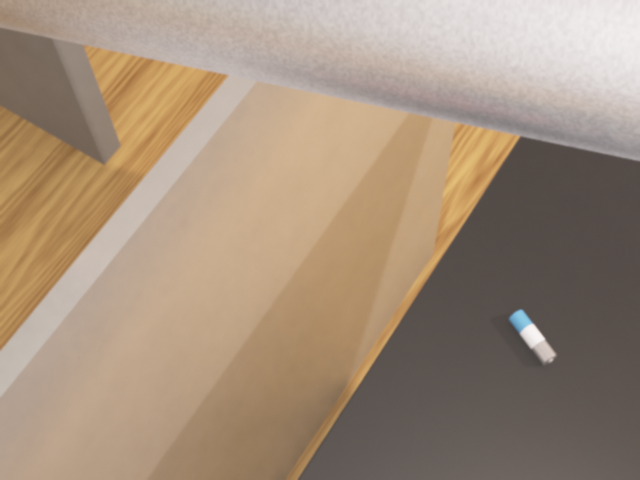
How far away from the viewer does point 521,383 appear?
853mm

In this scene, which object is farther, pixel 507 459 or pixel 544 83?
pixel 507 459

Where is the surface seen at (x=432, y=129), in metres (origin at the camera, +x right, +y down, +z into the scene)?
(0.142, -0.140, 1.256)

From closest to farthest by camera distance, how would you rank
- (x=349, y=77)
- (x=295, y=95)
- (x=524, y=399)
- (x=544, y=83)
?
1. (x=544, y=83)
2. (x=349, y=77)
3. (x=295, y=95)
4. (x=524, y=399)

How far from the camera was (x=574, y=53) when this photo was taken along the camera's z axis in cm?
25.3

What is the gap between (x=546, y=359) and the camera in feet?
2.784

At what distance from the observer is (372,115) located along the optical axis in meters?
0.999

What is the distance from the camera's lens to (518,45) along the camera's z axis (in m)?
0.257

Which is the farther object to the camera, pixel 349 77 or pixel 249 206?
pixel 249 206

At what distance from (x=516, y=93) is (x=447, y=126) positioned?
1068 mm

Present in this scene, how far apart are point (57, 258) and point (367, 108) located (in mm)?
920

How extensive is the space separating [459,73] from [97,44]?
0.417ft

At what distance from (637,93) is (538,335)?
62.8 centimetres

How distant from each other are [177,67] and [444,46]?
1.696 m

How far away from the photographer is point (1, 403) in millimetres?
611

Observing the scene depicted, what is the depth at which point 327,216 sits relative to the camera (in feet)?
3.394

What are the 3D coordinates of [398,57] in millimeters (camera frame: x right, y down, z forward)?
(22, -50, 273)

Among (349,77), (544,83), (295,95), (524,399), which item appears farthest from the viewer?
(524,399)

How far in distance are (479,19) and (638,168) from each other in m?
0.738

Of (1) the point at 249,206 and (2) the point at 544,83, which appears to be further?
(1) the point at 249,206

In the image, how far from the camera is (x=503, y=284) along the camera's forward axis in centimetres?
89.6

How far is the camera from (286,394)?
1.264m

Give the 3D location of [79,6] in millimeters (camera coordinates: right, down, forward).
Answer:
(-75, -73, 308)
